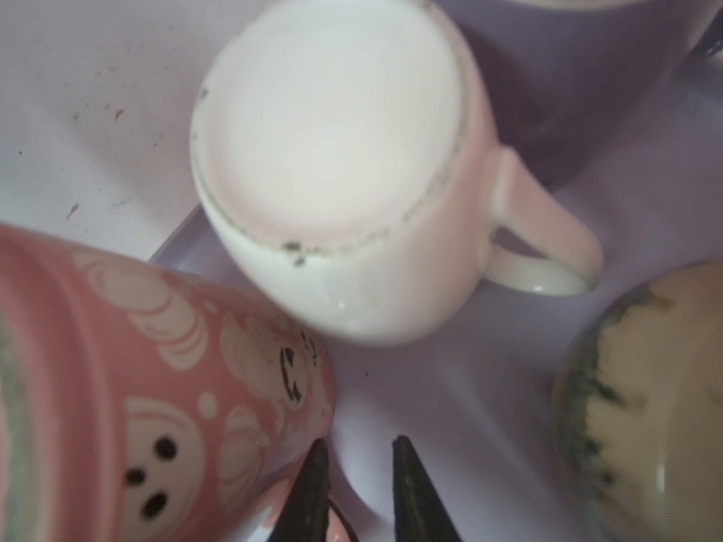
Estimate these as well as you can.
depth of the spot at pixel <551, 64>
(Unit: meters) A rough figure will do. Answer in a sentence.
The camera is separated from the spot at pixel <551, 64> by 0.08 m.
How far are the spot at pixel <260, 271> and the spot at pixel <557, 75> from each other? (Unit: meters) A rough figure will do. Reply in plain English.
Straight-line distance, the spot at pixel <260, 271> to the spot at pixel <557, 75>: 0.08 m.
Please compute the straight-line distance between the spot at pixel <551, 485> and the spot at pixel <551, 64>. (Unit: meters) A rough figure will do. Answer in a sentence.
The straight-line distance between the spot at pixel <551, 485> and the spot at pixel <551, 64> is 0.13 m.
Find the distance between the spot at pixel <557, 75> and the camera. (Unit: meters) A rough figure will do. Answer in a sentence.
From the look of it, the spot at pixel <557, 75> is 0.08 m from the camera.
need distance the spot at pixel <671, 377> to the spot at pixel <564, 71>
(Unit: meters) A rough figure will do. Answer in a sentence.
Measured point to point, the spot at pixel <671, 377> and the spot at pixel <564, 71> are 0.07 m apart.
what is distance of the spot at pixel <51, 317> to the camera
(Unit: meters) A rough figure will do. Answer in a sentence.
From the viewpoint of this photo, the spot at pixel <51, 317> is 0.05 m away.
Please report the distance between the lens and the spot at pixel <260, 271>. (Unit: meters) A rough figure will do. Answer in a sentence.
The spot at pixel <260, 271> appears at a camera distance of 0.06 m.
